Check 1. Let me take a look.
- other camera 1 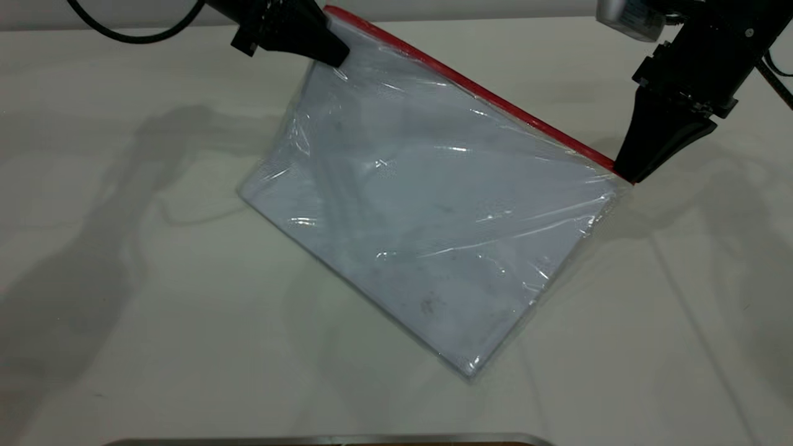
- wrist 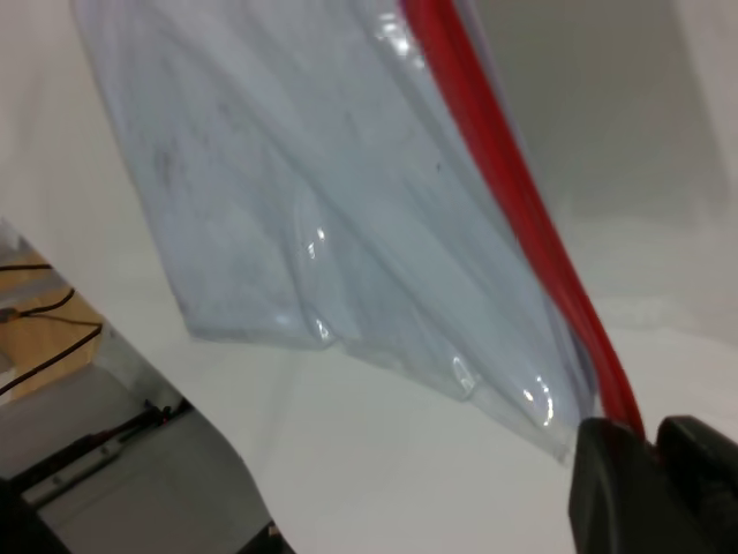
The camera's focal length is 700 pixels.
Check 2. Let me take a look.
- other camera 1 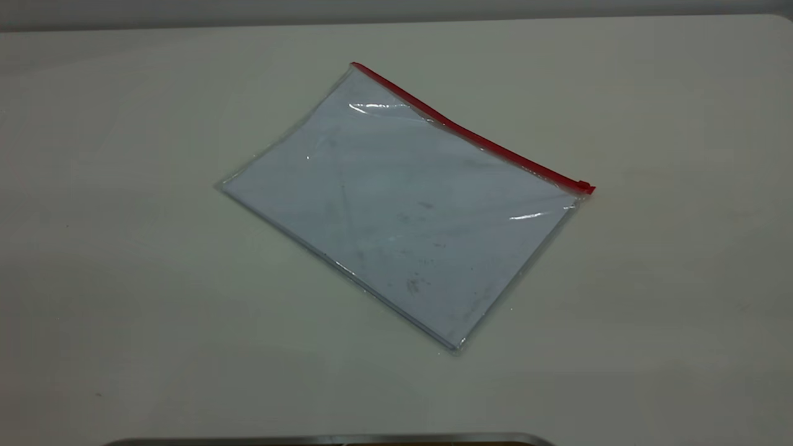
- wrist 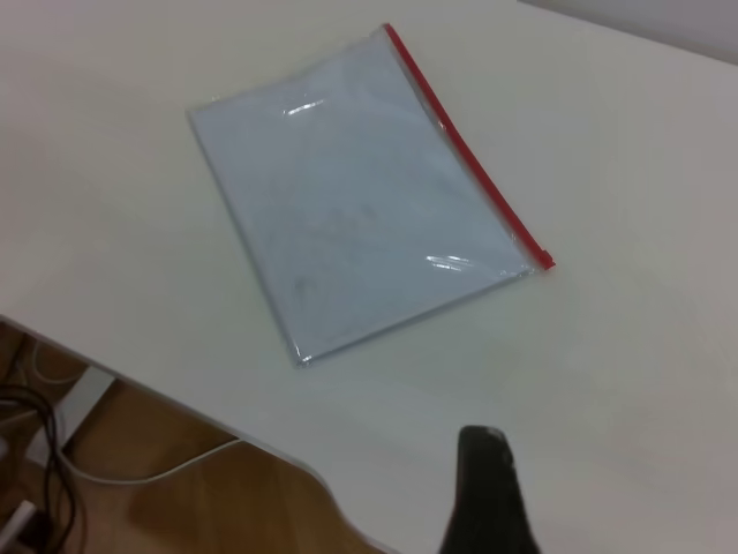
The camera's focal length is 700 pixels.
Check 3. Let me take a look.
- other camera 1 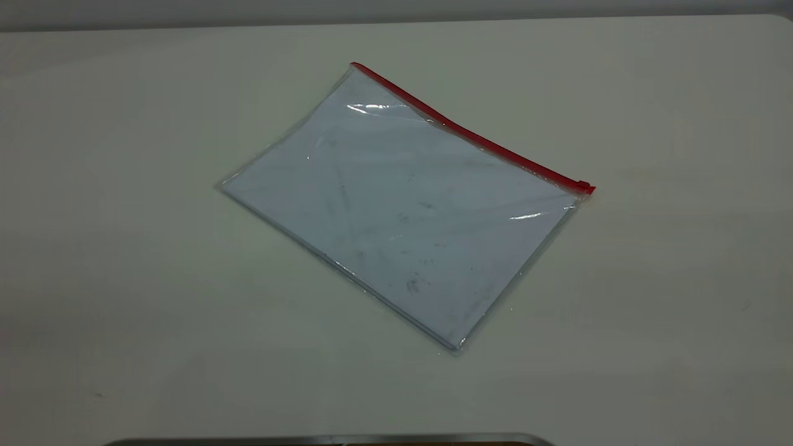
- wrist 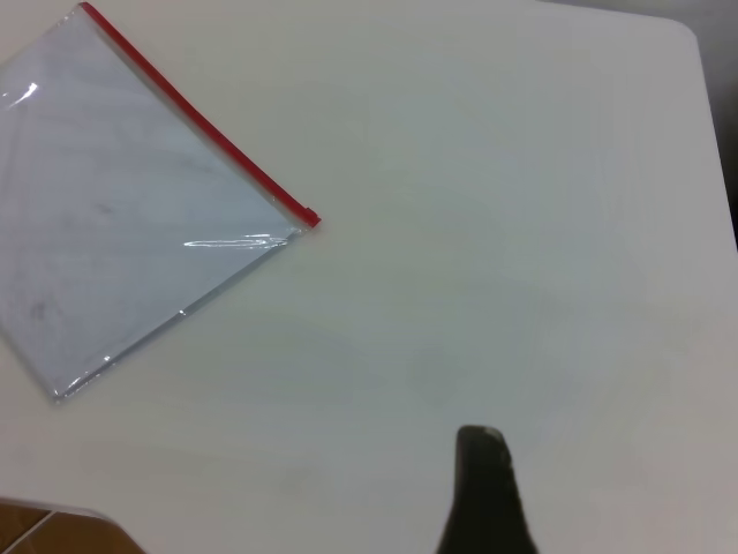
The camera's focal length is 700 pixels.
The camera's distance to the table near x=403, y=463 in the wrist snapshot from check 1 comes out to 27 centimeters.
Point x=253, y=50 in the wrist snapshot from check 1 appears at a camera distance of 23 centimeters.
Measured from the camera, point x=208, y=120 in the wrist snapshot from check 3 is 61 centimeters away.
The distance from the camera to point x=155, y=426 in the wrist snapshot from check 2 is 132 centimeters.
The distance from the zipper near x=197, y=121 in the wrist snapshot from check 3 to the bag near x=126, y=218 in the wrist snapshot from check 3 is 11 centimeters.
